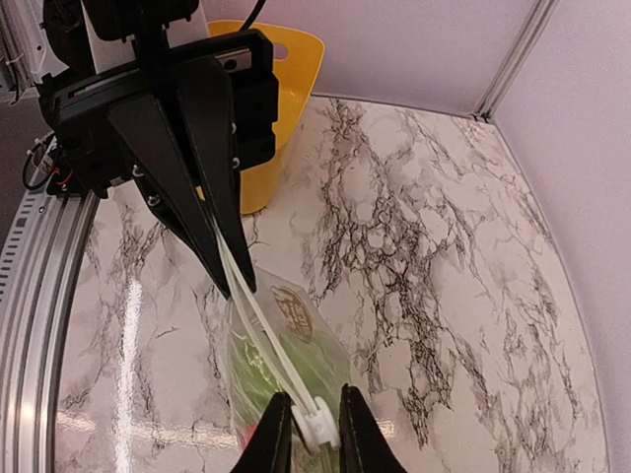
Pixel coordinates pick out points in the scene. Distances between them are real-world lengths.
dist point (321, 318) to point (239, 261)? -> 10.5 in
For this image, determine the depth of point (491, 352). -> 14.2 in
In terms of distance to the camera, which is greater: point (243, 144) or point (246, 284)? -> point (243, 144)
distance camera point (203, 92) -> 4.4 in
From where this photo was taken, how far away is point (239, 261)? -> 4.2 in
Compute the depth of point (321, 318) in camera coordinates. -> 14.0 in
What is the distance between the camera and point (47, 248)? -> 13.5 in
